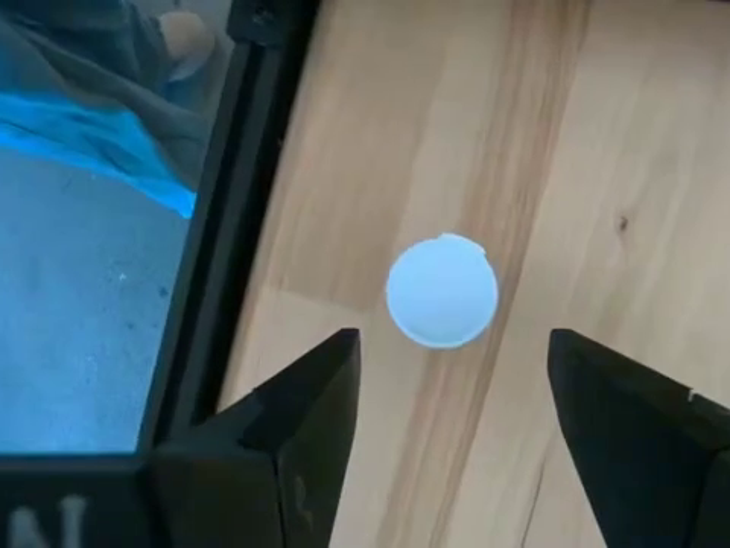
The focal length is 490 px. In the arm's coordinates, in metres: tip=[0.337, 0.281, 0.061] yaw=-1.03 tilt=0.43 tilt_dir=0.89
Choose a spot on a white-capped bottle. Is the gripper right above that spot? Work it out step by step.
White-capped bottle: pixel (444, 293)
Going straight down, the gripper lands at: (460, 351)
Error right in the picture ≈ -0.003 m
Error up in the picture ≈ 0.014 m
Picture right, in the arm's axes = (cos(yaw), sin(yaw)) = (cos(-1.03), sin(-1.03)) = (0.515, -0.857)
Picture up, in the arm's axes = (-sin(yaw), cos(yaw)) = (0.857, 0.515)
Move = error right × picture right + error up × picture up = -0.003 × (0.515, -0.857) + 0.014 × (0.857, 0.515) = (0.010, 0.010) m
New position = tip + move = (0.337, 0.281) + (0.010, 0.010) = (0.347, 0.291) m
Distance to move = √(0.010² + 0.010²) = 0.014 m
Lined up (within 0.02 m)? 0.014 < 0.02, so yes
